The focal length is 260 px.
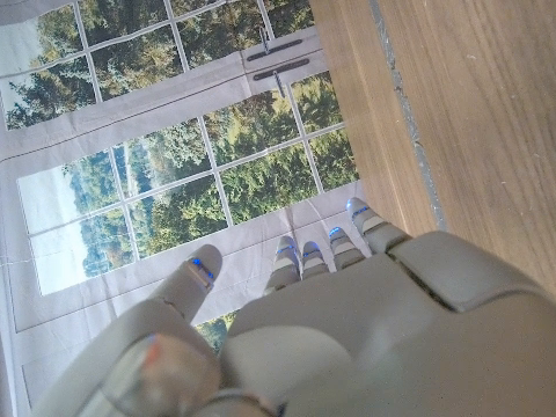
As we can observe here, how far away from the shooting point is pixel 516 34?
0.433 feet

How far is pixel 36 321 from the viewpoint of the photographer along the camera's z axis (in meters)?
0.55

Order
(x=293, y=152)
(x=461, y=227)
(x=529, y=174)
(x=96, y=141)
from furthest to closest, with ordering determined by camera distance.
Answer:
(x=96, y=141) → (x=293, y=152) → (x=461, y=227) → (x=529, y=174)

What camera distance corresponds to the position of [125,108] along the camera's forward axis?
0.60 m

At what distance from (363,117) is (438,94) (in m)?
0.20

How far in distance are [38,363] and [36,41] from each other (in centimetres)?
62.4

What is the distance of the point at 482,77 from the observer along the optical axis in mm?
161

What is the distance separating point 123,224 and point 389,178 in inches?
20.39

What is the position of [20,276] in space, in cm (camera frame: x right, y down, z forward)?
(-50.4, 12.4, 56.8)

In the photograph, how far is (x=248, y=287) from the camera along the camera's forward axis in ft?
1.71

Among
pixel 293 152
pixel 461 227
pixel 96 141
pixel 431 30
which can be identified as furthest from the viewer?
pixel 96 141

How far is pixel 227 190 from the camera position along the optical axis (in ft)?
1.80

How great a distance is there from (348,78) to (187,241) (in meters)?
0.41

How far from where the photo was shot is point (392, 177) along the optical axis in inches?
13.89

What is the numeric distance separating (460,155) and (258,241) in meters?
0.39

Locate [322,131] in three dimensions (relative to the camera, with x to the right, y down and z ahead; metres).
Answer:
(0.097, -0.149, 0.544)

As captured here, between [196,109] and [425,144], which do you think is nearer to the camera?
[425,144]

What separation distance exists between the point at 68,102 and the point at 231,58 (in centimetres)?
35.8

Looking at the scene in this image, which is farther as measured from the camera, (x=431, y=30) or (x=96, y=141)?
(x=96, y=141)

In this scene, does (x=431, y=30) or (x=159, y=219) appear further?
(x=159, y=219)

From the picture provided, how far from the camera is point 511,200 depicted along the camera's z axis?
16.0 centimetres

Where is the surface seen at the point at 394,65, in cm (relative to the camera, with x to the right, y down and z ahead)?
(12.6, -14.2, 27.1)

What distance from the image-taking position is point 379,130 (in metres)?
0.36
